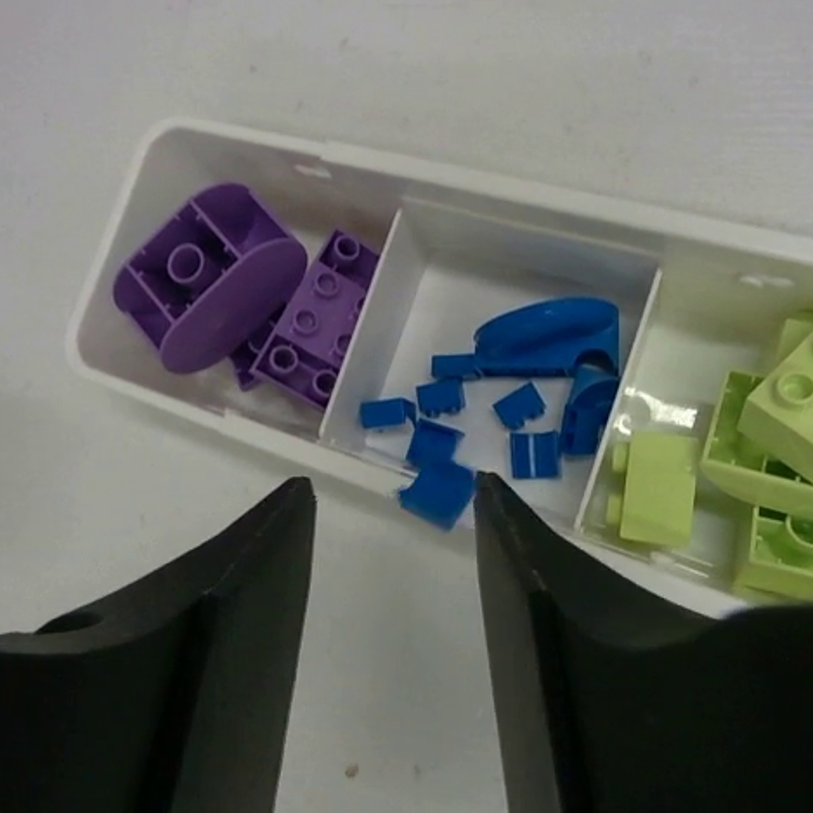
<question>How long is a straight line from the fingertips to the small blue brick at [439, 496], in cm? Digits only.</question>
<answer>3.9</answer>
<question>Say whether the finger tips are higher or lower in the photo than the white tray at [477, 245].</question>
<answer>Lower</answer>
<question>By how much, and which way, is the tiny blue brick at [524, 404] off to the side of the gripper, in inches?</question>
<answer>right: 1.7</answer>
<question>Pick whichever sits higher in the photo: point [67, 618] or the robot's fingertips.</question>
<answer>The robot's fingertips</answer>
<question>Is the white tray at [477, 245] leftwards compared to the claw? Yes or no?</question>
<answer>No</answer>
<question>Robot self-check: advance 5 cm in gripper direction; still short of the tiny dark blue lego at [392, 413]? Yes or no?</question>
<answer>Yes</answer>
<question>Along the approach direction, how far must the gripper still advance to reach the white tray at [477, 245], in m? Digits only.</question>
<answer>0.115</answer>
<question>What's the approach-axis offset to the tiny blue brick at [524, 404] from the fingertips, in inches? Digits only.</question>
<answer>2.8</answer>
